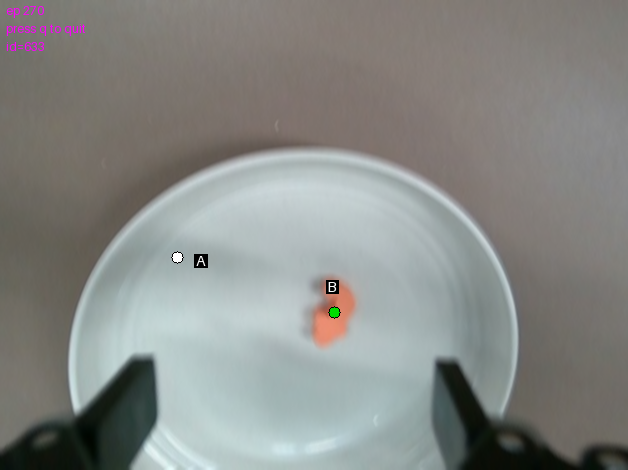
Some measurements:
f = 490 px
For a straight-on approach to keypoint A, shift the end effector 5.7 cm left and 2.6 cm up.
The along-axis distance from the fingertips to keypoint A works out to 5.6 cm.
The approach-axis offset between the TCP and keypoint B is 6.5 cm.
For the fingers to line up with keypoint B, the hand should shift 1.3 cm right.
